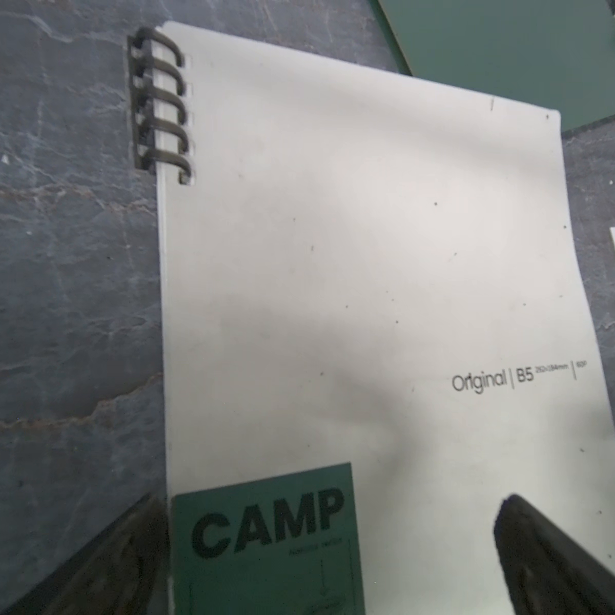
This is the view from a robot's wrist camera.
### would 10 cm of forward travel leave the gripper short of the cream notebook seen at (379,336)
no

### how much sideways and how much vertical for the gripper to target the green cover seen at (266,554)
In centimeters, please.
Shift 2.0 cm to the left and 2.0 cm down.

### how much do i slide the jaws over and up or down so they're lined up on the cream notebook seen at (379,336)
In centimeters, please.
Go 1.7 cm to the right and 2.0 cm up.

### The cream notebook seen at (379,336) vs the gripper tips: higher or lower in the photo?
The cream notebook seen at (379,336) is higher in the photo.

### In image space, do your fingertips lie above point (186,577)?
Yes.

